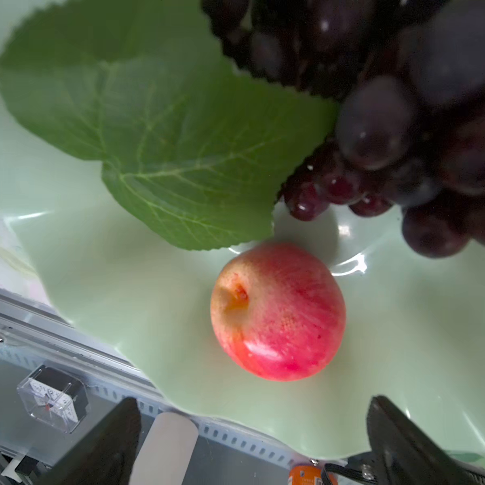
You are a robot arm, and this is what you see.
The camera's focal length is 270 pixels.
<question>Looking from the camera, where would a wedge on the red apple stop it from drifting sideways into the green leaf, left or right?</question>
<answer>left</answer>
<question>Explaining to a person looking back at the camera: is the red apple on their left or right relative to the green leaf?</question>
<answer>left</answer>
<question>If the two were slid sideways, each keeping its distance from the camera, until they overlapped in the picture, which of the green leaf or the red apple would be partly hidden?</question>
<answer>the red apple</answer>
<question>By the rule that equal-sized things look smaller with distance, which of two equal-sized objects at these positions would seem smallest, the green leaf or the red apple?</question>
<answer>the red apple</answer>
